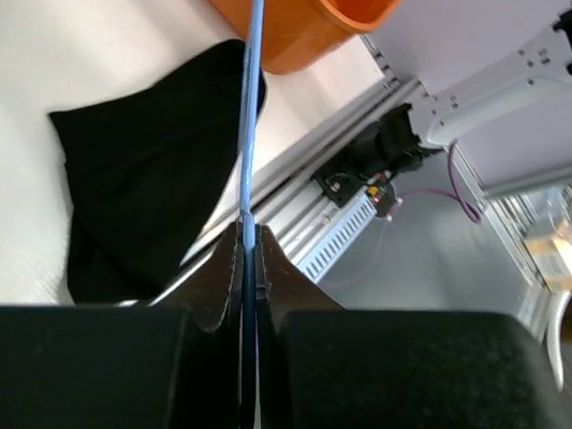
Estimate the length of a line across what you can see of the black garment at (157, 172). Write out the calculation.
True span ≈ 19.6 cm
Edges: (68, 182), (233, 164)
Span in pixels = √((233 − 68)² + (182 − 164)²) = 166 px
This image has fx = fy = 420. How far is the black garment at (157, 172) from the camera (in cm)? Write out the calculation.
Distance = focal length × true span ÷ span in pixels = 420 × 19.6 ÷ 166 = 49.6 cm
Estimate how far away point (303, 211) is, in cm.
59.8
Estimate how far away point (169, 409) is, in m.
0.031
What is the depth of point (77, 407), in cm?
3.0
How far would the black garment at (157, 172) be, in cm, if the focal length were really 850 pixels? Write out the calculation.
Distance = focal length × true span ÷ span in pixels = 850 × 19.6 ÷ 166 = 100.4 cm
